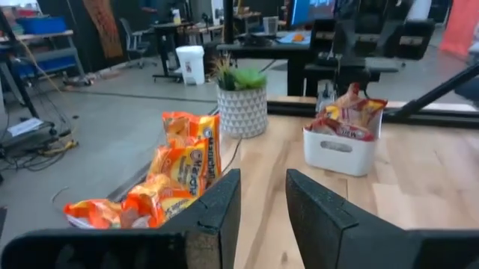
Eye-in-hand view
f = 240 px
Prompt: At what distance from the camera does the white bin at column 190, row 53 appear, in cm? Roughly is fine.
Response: About 403 centimetres.

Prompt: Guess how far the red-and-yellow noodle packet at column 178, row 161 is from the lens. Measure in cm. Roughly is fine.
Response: About 40 centimetres.

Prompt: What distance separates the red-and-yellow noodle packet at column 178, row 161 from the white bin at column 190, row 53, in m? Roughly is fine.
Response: About 3.97 metres.

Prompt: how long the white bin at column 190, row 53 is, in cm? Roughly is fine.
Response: About 63 centimetres.

